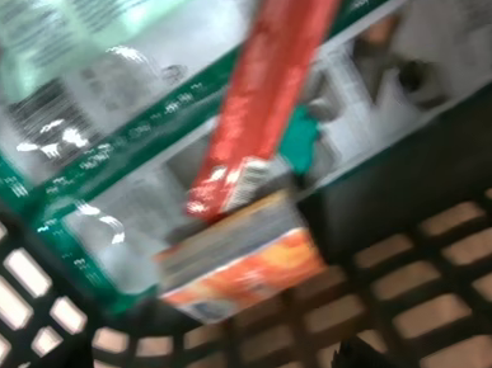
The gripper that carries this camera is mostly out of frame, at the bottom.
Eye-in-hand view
(1) After a 20 cm push forward along its pointing axis, is the end effector still shy of the white barcode label at 253,175? True or false?
Solution: false
(2) To get my fingers lined up with the white barcode label at 253,175, which way and how far do I move sideways? Answer in centimeters. Round it.
Solution: 2 cm to the right
(3) vertical offset of the pale green plastic packet at 59,23 from the tool axis in the gripper frame? Answer in centimeters. Round it.
Solution: 7 cm up
(4) Still short of the pale green plastic packet at 59,23 after the jaws advance 8 cm straight ahead? True or false?
Solution: true
(5) How far should you strafe to line up with the pale green plastic packet at 59,23? Answer in centimeters. Round it.
Solution: 6 cm to the left
